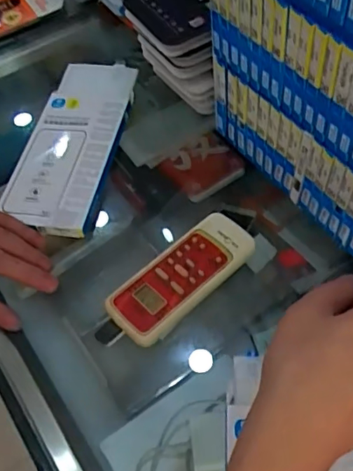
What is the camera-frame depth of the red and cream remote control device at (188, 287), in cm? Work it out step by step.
Edge pixels: (122, 331), (239, 225)
Real size across the view ≈ 13.4 cm
Size in the image = √((239 - 122)² + (331 - 225)²) = 158 px
Focal length ≈ 510 px
Distance from the camera = focal length × real size / size in the image = 510 × 13.4 / 158 = 43.3 cm
